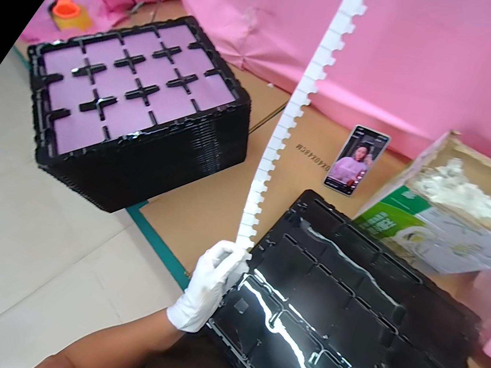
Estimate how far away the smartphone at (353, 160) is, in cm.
52.1
